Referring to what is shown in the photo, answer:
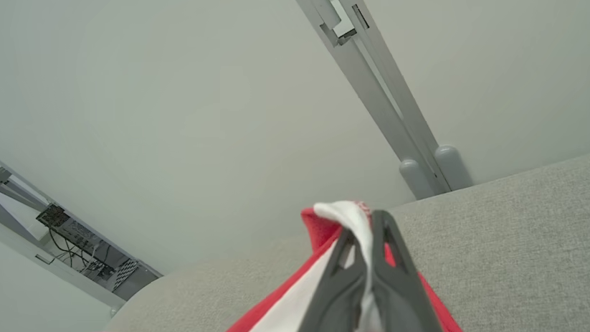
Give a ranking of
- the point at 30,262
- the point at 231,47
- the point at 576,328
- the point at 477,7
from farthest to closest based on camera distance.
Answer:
the point at 30,262 → the point at 231,47 → the point at 477,7 → the point at 576,328

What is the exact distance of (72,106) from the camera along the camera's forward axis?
0.818 metres

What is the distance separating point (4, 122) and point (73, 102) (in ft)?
0.859

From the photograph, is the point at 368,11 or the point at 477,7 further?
the point at 368,11

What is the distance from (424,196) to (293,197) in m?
0.280

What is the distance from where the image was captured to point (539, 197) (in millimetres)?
242

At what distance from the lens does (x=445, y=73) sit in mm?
498

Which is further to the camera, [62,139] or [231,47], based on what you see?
[62,139]

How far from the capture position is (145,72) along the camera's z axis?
690mm

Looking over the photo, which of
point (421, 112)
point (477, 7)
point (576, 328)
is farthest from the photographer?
point (421, 112)

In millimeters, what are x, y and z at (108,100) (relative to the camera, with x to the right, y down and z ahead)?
(-357, -126, 769)

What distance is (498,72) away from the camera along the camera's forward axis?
46.7cm

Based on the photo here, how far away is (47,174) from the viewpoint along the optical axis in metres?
1.031

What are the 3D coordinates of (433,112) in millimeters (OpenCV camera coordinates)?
(219, -86, 543)

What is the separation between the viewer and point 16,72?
2.648 feet

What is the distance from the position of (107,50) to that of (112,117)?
0.157 metres

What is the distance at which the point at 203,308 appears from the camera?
1.368ft

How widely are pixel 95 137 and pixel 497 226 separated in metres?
0.853

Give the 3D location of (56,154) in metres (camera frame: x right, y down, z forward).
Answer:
(-0.566, -0.024, 0.953)

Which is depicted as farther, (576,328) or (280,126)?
(280,126)

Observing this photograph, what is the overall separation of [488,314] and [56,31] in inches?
31.41

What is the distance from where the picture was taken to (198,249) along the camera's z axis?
1.049m

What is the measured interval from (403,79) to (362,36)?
88mm
